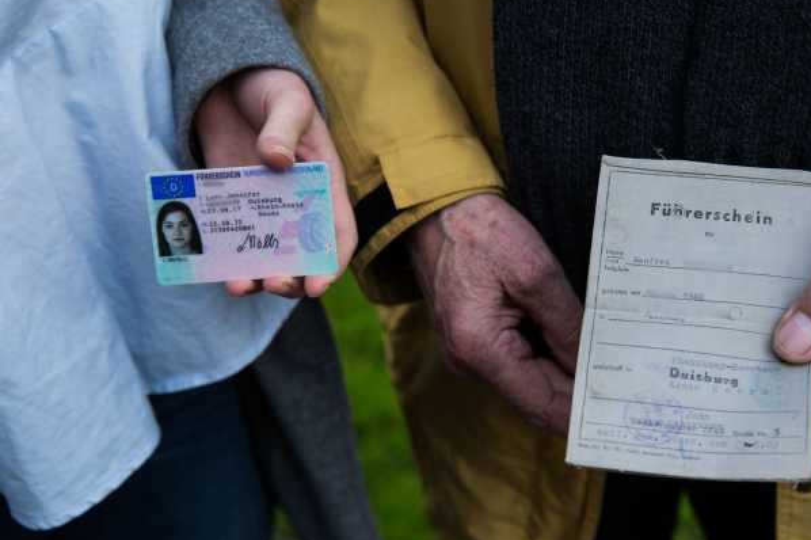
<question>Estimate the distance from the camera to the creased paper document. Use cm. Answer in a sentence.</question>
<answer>Seen from the camera, the creased paper document lies at a depth of 71.3 cm.</answer>
